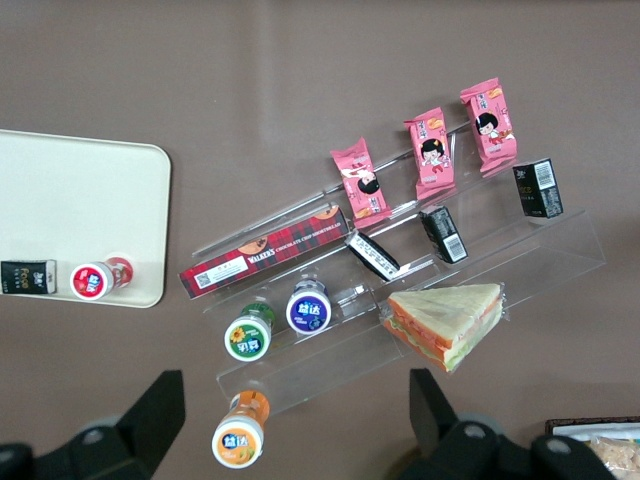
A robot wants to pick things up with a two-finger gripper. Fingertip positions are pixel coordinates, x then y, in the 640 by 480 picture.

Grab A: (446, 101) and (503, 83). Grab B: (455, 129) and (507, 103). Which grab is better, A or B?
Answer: B

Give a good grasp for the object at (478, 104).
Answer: [[456, 134], [512, 118]]

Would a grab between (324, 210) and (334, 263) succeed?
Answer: No

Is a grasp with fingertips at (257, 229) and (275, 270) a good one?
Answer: Yes

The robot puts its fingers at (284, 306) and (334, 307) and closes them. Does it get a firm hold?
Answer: Yes

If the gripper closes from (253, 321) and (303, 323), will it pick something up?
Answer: No

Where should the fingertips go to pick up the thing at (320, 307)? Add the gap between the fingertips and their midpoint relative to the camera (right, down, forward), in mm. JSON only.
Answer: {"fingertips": [[281, 303], [337, 310]], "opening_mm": 73, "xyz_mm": [-19, 86, 498]}

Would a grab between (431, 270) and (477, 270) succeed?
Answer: No

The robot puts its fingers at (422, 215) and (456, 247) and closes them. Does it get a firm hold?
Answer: No

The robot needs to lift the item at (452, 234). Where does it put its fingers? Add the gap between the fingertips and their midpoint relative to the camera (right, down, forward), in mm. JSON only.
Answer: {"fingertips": [[414, 243], [466, 224]], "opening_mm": 73, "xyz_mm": [155, -9, 516]}

